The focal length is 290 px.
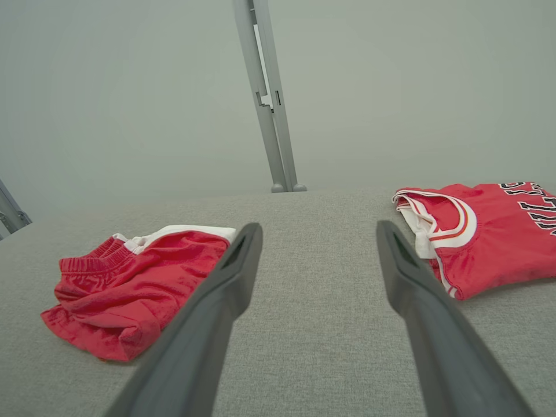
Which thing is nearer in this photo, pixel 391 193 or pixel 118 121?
pixel 391 193

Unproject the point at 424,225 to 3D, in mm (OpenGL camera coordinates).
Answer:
(170, -19, -313)

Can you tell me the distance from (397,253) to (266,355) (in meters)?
0.207

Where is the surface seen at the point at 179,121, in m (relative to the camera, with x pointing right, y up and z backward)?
(-0.275, 0.245, -0.838)

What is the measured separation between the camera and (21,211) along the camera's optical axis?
1.141 meters

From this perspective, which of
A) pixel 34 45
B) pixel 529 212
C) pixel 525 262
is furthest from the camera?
pixel 34 45

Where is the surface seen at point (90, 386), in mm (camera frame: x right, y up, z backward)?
(-168, -160, -266)

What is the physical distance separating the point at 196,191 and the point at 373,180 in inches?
21.89

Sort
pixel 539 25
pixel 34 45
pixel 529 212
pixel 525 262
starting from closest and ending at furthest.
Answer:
pixel 525 262, pixel 529 212, pixel 539 25, pixel 34 45

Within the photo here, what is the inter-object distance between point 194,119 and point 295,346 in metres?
0.724

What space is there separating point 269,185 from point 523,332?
730mm

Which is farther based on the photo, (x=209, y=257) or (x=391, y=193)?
(x=391, y=193)

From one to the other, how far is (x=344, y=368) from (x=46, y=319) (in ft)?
0.988

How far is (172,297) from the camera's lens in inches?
11.59

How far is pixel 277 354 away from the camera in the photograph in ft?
0.819

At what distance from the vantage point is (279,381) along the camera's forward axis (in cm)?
23.1

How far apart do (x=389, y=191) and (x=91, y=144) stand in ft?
3.002

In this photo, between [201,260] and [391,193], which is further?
[391,193]

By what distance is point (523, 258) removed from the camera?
24.4cm

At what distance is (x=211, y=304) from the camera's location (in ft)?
0.251

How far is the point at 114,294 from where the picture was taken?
11.54 inches

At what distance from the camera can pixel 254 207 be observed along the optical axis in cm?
49.0

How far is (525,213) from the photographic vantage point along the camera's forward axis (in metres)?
0.296
